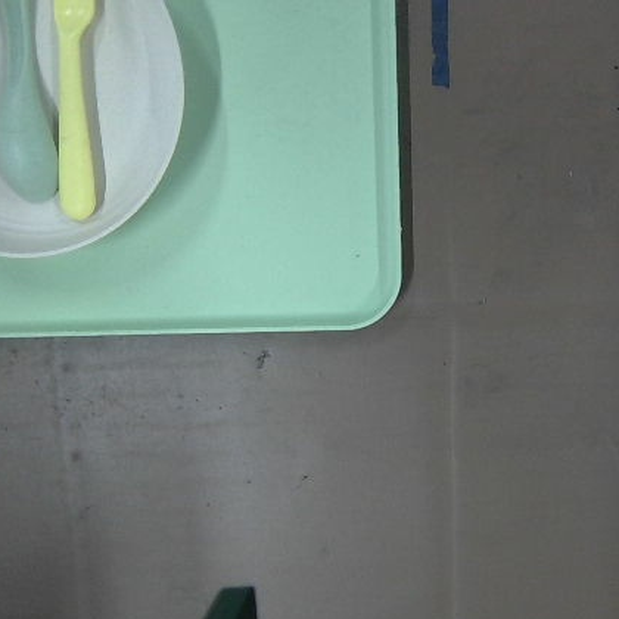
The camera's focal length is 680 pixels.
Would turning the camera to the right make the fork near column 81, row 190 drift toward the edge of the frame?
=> yes
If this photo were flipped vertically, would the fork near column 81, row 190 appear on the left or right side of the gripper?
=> left
